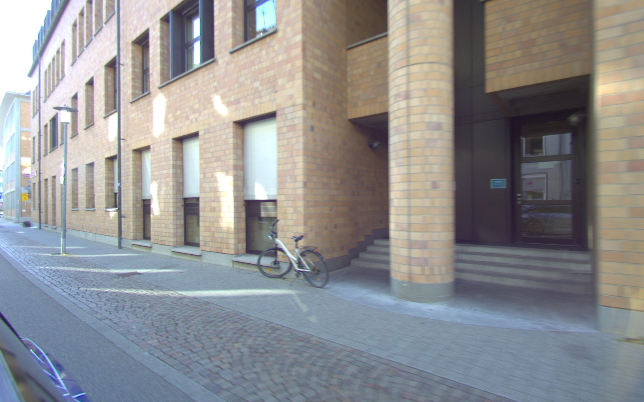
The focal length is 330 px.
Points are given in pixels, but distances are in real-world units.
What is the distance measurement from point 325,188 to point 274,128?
1793 millimetres

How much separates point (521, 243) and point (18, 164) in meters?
47.7

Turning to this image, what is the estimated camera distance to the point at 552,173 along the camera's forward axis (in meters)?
10.5

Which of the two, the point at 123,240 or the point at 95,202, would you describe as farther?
the point at 95,202

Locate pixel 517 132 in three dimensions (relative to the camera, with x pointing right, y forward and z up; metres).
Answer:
(4.78, 7.98, 1.56)

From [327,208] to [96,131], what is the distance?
41.9 feet

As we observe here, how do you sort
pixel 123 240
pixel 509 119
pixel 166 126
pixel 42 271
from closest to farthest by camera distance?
pixel 509 119
pixel 42 271
pixel 166 126
pixel 123 240

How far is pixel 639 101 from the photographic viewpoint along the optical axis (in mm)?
3633

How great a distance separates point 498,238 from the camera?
7.89 m

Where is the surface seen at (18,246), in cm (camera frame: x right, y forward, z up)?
(-1264, 1416, -190)

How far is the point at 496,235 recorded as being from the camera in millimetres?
7922

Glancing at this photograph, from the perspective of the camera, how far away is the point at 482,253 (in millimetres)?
7008

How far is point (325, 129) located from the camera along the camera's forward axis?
23.7 feet

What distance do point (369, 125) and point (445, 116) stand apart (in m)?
3.64

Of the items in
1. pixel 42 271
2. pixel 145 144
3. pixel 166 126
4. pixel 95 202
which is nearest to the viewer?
pixel 42 271

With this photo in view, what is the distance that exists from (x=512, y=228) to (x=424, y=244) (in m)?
3.90

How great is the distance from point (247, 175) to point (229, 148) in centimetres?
75

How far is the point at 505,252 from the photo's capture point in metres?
6.92

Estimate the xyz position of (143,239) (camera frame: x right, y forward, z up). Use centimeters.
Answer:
(-628, 1207, -140)

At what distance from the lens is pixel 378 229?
29.6ft

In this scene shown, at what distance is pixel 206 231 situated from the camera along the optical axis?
342 inches

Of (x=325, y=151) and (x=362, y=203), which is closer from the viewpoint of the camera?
(x=325, y=151)

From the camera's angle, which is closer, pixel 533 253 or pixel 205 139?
pixel 533 253
